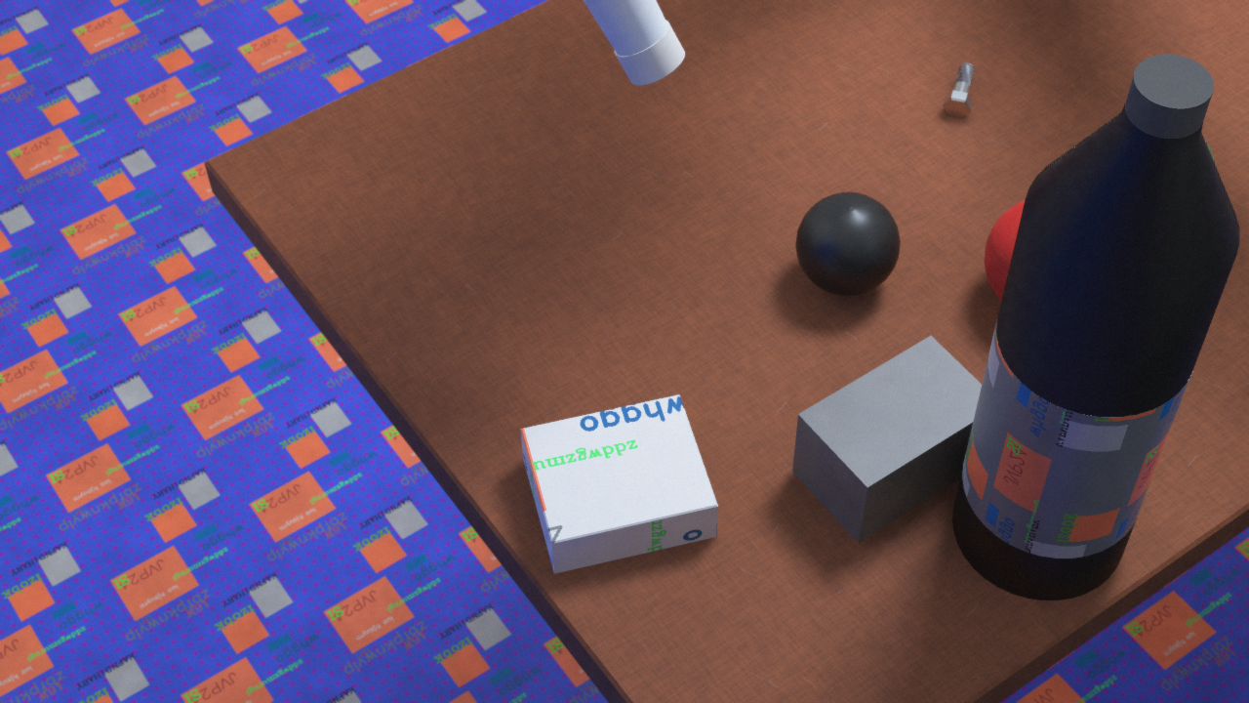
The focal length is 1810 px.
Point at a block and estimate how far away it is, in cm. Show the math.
Location: (888, 438)
Opposite edges: (857, 380), (930, 496)
Size in the image = sqrt((930 - 857)^2 + (496 - 380)^2) = 137 px
Actual size: about 7.2 cm
Distance from the camera = focal length * actual size / size in the image = 1810 * 7.2 / 137 = 95.1 cm
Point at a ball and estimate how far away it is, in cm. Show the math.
Location: (848, 243)
Opposite edges: (824, 290), (871, 197)
Size in the image = sqrt((871 - 824)^2 + (290 - 197)^2) = 104 px
Actual size: about 5.7 cm
Distance from the camera = focal length * actual size / size in the image = 1810 * 5.7 / 104 = 99.2 cm
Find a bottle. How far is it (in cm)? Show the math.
Location: (1096, 340)
Opposite edges: (1004, 289), (1196, 362)
Size in the image = sqrt((1196 - 1004)^2 + (362 - 289)^2) = 205 px
Actual size: about 8.6 cm
Distance from the camera = focal length * actual size / size in the image = 1810 * 8.6 / 205 = 75.9 cm
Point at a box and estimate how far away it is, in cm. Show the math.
Location: (619, 483)
Opposite edges: (534, 501), (703, 463)
Size in the image = sqrt((703 - 534)^2 + (501 - 463)^2) = 173 px
Actual size: about 8.8 cm
Distance from the camera = focal length * actual size / size in the image = 1810 * 8.8 / 173 = 92.1 cm
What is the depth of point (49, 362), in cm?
198.0
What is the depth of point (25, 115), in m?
2.219
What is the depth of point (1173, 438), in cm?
96.5
